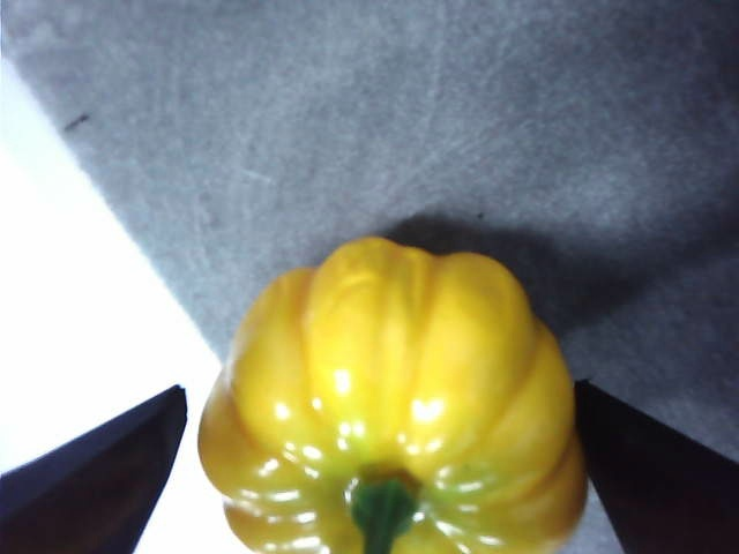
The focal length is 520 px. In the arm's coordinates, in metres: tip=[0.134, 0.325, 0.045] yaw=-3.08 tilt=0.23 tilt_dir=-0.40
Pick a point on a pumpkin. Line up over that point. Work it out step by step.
Pumpkin: pixel (393, 404)
Going straight down, the gripper lands at: (382, 400)
Error right in the picture ≈ 0.008 m
Error up in the picture ≈ 0.016 m
Picture right, in the arm's axes = (cos(yaw), sin(yaw)) = (cos(-3.08), sin(-3.08)) = (-0.998, -0.062)
Picture up, in the arm's axes = (-sin(yaw), cos(yaw)) = (0.062, -0.998)
Move = error right · picture right + error up · picture up = 0.008 · (-0.998, -0.062) + 0.016 · (0.062, -0.998) = (-0.007, -0.016) m
Target = tip + move = (0.134, 0.325) + (-0.007, -0.016) = (0.127, 0.309) m
Distance to move = √((-0.007)² + (-0.016)²) = 0.017 m
Lined up to begin with (within 0.02 m)? 0.017 < 0.02, so yes
